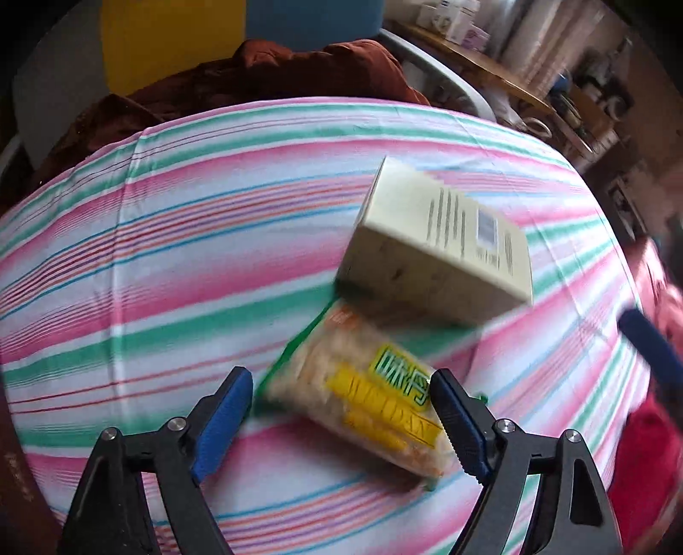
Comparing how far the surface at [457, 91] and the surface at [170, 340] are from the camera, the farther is the surface at [457, 91].
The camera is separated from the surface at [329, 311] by 11.8 cm.
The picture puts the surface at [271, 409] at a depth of 11.3 cm.
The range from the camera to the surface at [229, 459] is 9.9 cm.
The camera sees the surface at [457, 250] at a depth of 10.5 cm.
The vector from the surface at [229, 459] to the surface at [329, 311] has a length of 8.7 cm.
